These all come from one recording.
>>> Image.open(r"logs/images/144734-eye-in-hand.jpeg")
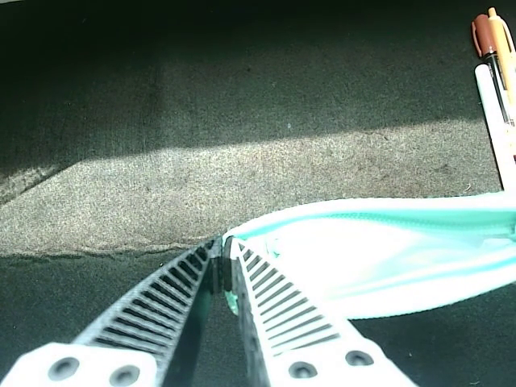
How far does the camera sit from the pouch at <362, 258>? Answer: 7.1 inches
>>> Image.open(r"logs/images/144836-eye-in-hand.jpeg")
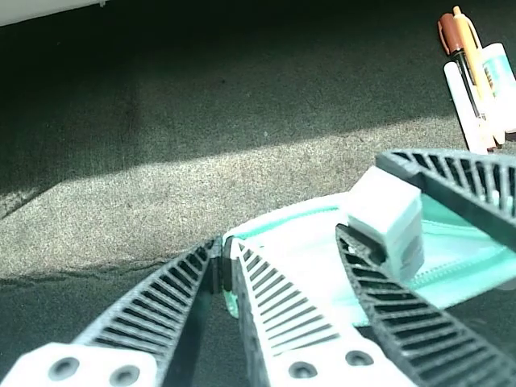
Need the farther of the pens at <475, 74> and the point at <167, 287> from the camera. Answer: the pens at <475, 74>
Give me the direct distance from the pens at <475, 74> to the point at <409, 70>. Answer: 1.8 inches
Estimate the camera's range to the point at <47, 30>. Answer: 11.8 inches
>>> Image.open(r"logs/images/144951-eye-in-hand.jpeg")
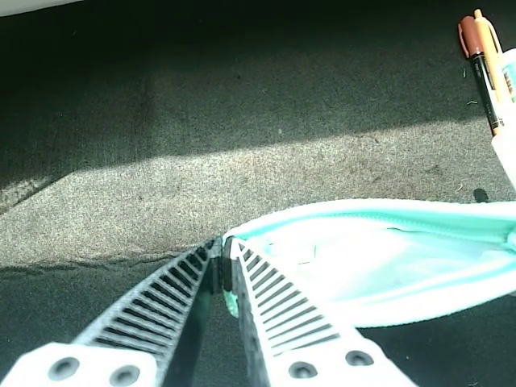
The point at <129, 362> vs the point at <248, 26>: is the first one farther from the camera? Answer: nope
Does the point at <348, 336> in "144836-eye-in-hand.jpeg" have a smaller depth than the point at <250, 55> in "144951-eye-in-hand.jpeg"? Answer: yep
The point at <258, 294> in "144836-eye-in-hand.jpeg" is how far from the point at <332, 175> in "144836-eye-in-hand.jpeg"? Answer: 7.5 inches
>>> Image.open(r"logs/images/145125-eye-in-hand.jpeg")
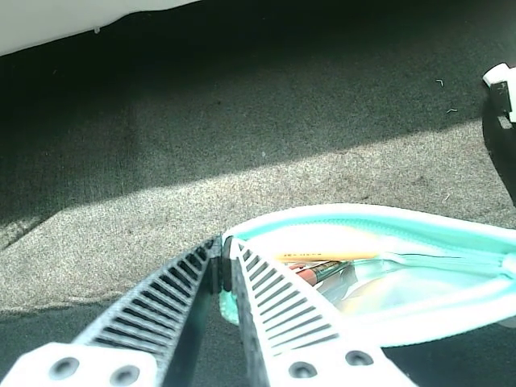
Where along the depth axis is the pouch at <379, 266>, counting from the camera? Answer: 6.9 inches
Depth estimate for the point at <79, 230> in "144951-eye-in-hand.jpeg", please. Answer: 11.7 inches
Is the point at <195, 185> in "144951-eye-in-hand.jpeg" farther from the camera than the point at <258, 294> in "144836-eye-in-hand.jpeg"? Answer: yep
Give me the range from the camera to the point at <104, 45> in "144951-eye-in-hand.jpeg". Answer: 11.8 inches
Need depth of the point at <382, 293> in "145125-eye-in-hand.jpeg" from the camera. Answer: 6.7 inches
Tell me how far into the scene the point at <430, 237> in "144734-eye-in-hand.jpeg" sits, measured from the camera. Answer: 7.1 inches
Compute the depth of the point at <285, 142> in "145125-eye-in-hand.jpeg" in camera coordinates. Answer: 11.1 inches
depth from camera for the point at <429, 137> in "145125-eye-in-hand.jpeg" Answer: 10.8 inches
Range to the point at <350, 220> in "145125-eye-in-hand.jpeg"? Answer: 6.7 inches
